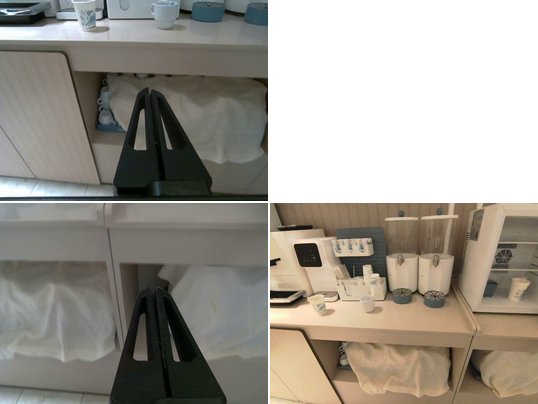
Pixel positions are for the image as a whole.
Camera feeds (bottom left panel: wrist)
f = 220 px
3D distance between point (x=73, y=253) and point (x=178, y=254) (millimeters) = 248
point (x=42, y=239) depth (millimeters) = 498
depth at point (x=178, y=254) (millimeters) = 487
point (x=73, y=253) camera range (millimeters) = 521
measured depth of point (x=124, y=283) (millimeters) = 598
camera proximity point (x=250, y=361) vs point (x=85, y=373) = point (x=250, y=361)
